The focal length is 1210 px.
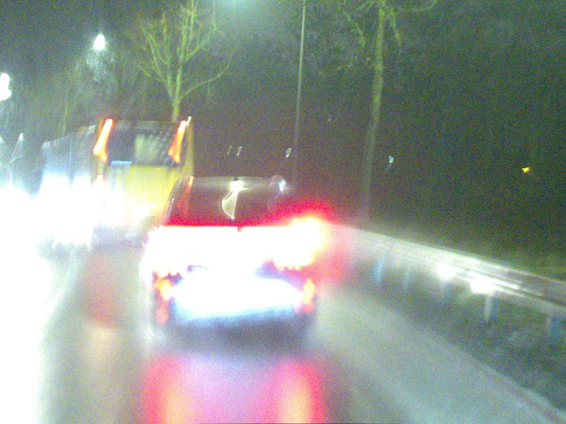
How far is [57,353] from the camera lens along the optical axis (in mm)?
11415

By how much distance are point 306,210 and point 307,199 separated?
0.10 meters

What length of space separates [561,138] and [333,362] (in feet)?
125

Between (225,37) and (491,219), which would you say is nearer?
(491,219)

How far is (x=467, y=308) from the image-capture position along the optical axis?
48.4ft

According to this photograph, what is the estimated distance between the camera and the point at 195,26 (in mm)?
46343

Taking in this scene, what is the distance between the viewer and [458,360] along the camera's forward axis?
1066 centimetres

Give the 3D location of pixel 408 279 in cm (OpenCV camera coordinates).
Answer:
(194, 105, 1884)

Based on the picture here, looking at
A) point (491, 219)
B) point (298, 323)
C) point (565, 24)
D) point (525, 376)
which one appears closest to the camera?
point (525, 376)

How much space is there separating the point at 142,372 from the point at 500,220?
31.9m

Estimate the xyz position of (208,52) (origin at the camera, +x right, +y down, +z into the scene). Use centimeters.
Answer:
(-287, -610, 4658)

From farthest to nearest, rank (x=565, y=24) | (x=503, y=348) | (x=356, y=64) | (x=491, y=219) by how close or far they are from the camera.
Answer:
1. (x=565, y=24)
2. (x=491, y=219)
3. (x=356, y=64)
4. (x=503, y=348)

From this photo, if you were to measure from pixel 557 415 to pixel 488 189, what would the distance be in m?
40.5

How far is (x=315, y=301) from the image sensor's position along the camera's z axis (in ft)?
37.7

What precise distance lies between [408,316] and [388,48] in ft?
34.0

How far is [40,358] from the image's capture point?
11.1 meters

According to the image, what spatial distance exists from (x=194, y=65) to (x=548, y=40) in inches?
550

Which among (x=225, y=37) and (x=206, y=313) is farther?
(x=225, y=37)

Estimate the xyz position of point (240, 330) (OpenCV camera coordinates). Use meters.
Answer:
(-0.41, 1.11, 11.40)

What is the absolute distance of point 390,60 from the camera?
23.3 meters

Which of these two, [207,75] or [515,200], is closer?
[515,200]

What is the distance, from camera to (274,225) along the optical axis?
1149 centimetres

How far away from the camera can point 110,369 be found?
10.2 meters
